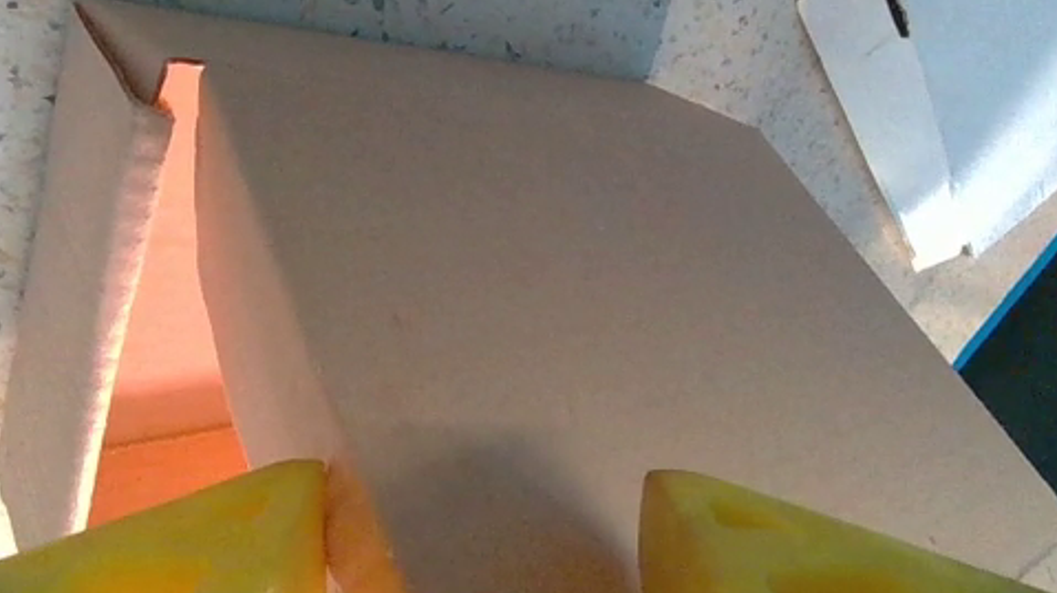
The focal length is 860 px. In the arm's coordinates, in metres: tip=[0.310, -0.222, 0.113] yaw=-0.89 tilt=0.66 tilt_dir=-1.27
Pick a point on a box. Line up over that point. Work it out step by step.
Box: at (493, 287)
Where the gripper would land: (488, 512)
Error right in the image ≈ 0.022 m
Error up in the image ≈ -0.003 m
Image right, in the arm's axes = (cos(yaw), sin(yaw)) = (cos(-0.89), sin(-0.89)) = (0.629, -0.777)
Image up, in the arm's axes = (-sin(yaw), cos(yaw)) = (0.777, 0.629)
Move = error right × image right + error up × image up = 0.022 × (0.629, -0.777) + (-0.003) × (0.777, 0.629) = (0.012, -0.019) m
Goal = tip + move = (0.310, -0.222) + (0.012, -0.019) = (0.322, -0.241) m
Distance to move = √(0.012² + (-0.019)²) = 0.022 m
Lined up already (within 0.02 m)? 0.022 ≥ 0.02, so no
